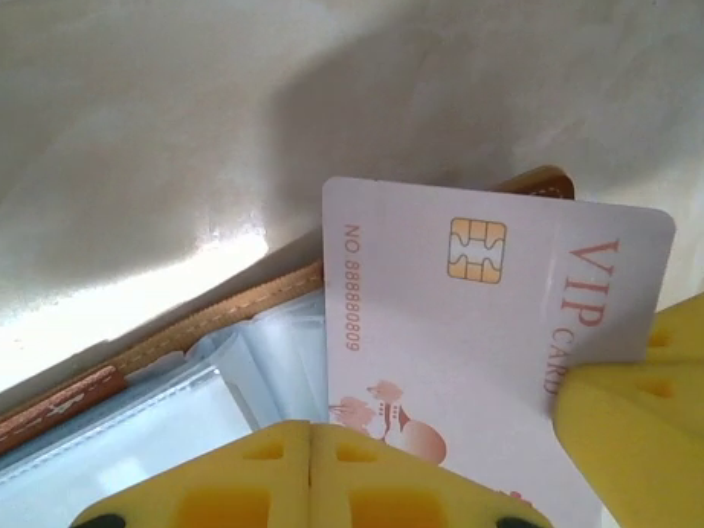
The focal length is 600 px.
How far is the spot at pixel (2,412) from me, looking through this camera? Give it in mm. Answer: Maybe 111 millimeters.
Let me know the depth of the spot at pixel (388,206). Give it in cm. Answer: It's roughly 10.2 centimeters from the lens.
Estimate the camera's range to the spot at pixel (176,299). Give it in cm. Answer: It's roughly 11.8 centimeters from the lens.
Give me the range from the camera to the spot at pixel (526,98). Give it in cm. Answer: The spot at pixel (526,98) sits about 13.8 centimeters away.
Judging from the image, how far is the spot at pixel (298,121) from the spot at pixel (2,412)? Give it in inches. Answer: About 3.1 inches, straight-line.
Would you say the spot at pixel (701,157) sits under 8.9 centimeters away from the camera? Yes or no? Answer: No.
